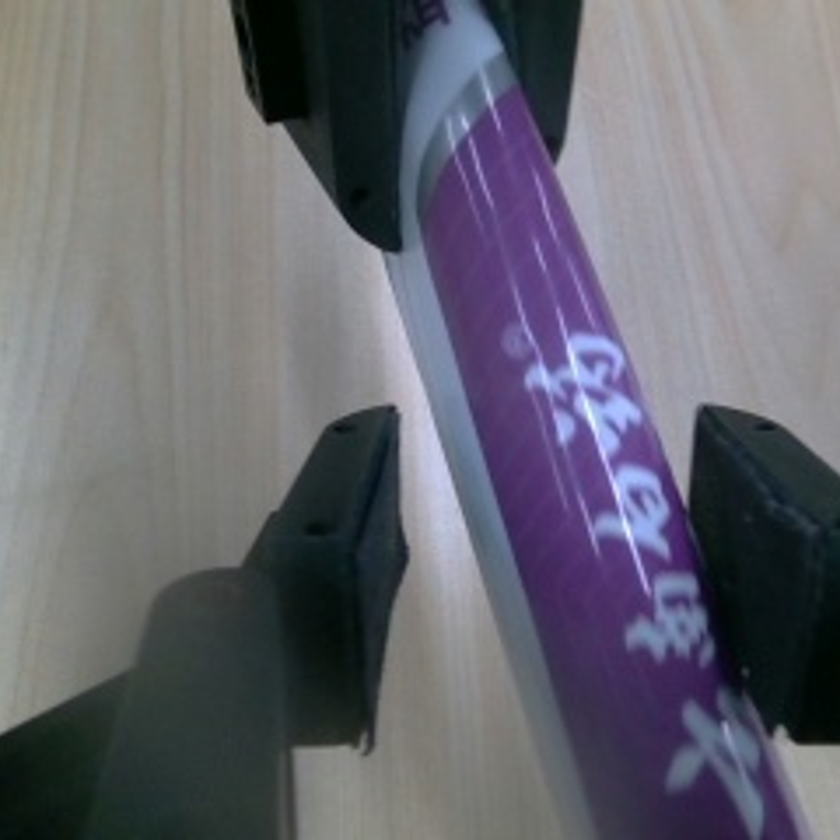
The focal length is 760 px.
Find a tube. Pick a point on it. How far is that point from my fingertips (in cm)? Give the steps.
Where the fingertips would meet: pixel (538, 463), depth ≈ 11.2 cm
Tube: pixel (656, 750), depth ≈ 7.8 cm
Ahead = object depth - fingertip depth = 7.8 - 11.2 = -3.4 cm
Right of the fingertips ≈ 0.9 cm
Down from the fingertips ≈ 2.8 cm
Total distance = √(ahead² + right² + down²) = √((-3.4)² + 0.9² + 2.8²) = 4.5 cm
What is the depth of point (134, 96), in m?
0.186
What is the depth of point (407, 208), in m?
0.094
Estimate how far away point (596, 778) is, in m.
0.080
